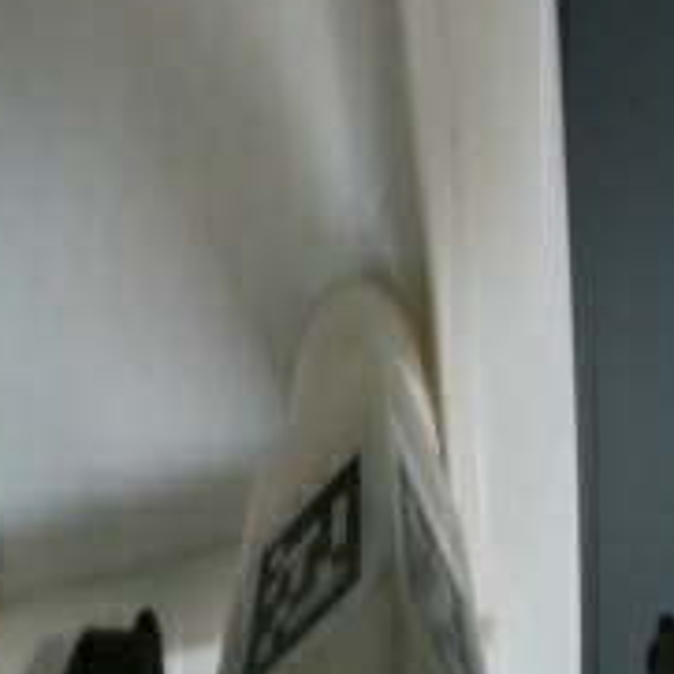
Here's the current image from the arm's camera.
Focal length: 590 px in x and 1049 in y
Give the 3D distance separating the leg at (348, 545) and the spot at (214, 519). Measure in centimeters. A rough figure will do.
9
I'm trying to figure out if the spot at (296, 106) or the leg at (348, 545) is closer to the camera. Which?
leg at (348, 545)
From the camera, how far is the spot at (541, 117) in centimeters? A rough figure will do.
11
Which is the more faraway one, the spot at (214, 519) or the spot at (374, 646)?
spot at (214, 519)
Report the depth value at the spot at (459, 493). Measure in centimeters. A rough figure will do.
13
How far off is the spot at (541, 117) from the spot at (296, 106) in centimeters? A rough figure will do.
6
